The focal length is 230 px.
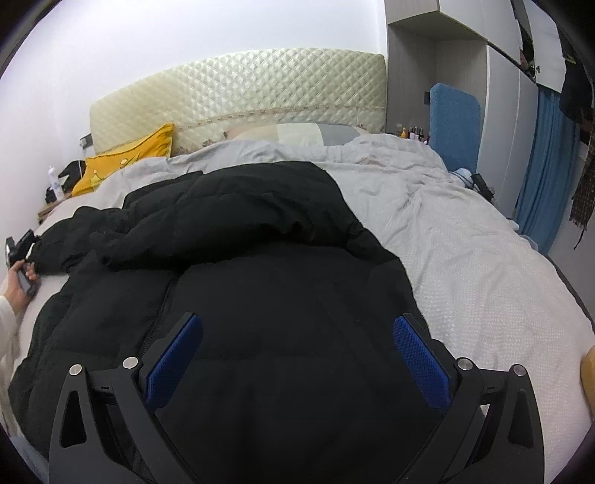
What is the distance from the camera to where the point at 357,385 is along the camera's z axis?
148mm

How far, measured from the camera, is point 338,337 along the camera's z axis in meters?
0.190

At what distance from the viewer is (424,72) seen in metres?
0.922

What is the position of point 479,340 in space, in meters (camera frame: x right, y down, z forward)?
(0.233, 0.116, 0.202)

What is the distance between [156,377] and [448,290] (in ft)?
1.063

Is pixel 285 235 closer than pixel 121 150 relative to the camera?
Yes

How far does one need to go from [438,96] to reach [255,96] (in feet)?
2.830

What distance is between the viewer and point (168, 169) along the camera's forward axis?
1.971 feet

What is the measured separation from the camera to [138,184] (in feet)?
1.919

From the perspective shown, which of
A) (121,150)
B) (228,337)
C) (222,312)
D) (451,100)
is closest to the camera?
(228,337)

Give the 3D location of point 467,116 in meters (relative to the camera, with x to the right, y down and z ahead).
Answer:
(0.812, -0.622, 0.713)

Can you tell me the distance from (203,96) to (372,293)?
119.8 cm

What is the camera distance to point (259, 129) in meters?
0.858

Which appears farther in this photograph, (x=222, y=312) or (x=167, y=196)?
(x=167, y=196)

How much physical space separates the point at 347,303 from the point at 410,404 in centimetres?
12.3

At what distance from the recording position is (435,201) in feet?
1.590

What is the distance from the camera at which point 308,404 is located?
13.4 centimetres

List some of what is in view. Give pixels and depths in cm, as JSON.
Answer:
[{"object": "blue chair", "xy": [454, 123], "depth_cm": 73.4}, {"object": "cream quilted headboard", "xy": [242, 93], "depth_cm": 94.1}, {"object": "large black puffer jacket", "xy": [260, 261], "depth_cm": 28.9}, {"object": "zip", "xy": [164, 309], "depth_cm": 21.0}, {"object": "pale grey cover", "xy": [465, 261], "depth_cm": 31.5}, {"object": "yellow cushion", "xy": [126, 160], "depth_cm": 84.7}]
